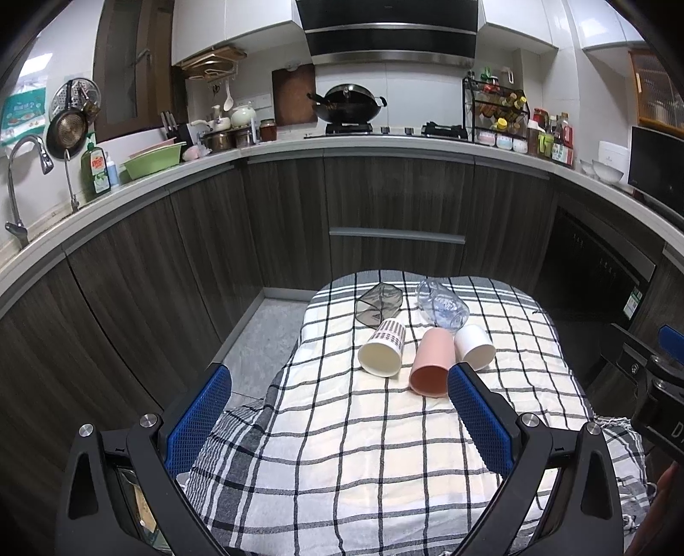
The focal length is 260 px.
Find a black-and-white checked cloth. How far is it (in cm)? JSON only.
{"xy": [347, 462], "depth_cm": 30.5}
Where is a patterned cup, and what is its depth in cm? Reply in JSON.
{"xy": [381, 354], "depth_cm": 41.3}
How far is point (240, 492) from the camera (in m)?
0.248
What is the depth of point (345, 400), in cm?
39.5
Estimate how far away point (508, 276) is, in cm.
106.0
